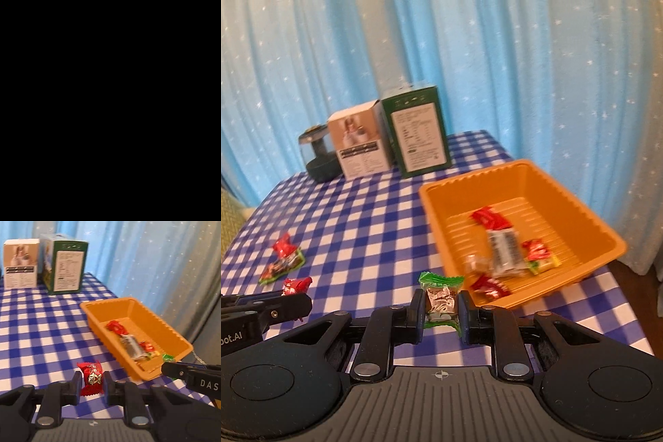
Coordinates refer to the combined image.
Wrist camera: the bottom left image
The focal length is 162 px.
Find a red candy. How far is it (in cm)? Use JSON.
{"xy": [92, 378], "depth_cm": 14.2}
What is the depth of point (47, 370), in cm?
32.8
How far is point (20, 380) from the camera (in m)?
0.29
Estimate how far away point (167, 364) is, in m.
0.19
